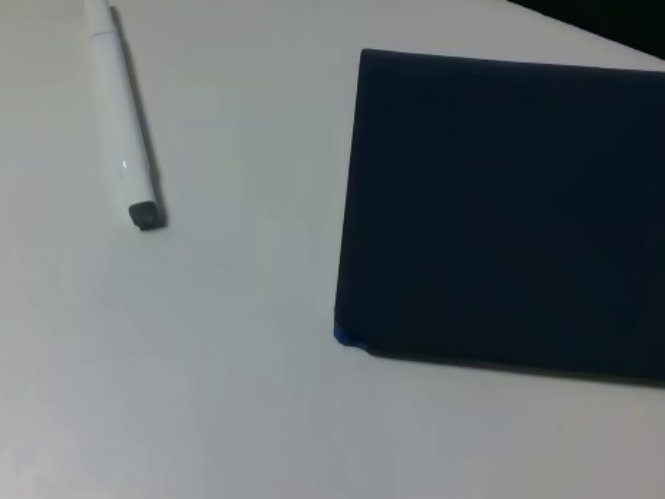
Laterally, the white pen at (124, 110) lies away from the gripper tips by 78 millimeters left.
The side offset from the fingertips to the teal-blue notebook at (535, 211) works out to 113 millimeters right.
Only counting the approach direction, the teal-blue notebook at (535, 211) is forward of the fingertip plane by 267 millimeters.
